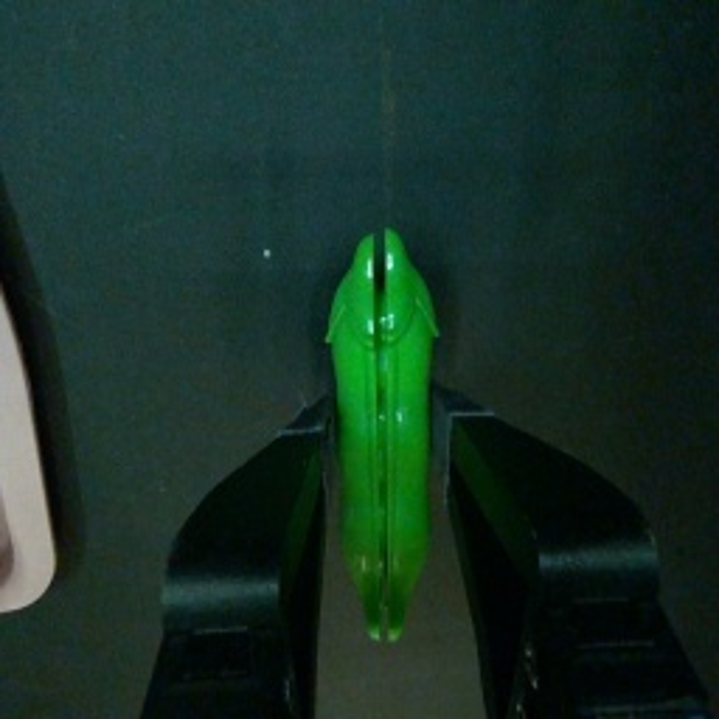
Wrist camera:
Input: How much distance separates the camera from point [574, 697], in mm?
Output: Estimated at 64 mm.
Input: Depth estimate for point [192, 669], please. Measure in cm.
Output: I'd say 6.7 cm.
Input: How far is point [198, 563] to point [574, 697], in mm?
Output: ~59 mm
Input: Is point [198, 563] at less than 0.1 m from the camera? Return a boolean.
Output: True
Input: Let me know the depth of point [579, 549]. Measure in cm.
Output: I'd estimate 7.2 cm.
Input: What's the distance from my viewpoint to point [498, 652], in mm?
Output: Looks like 100 mm.
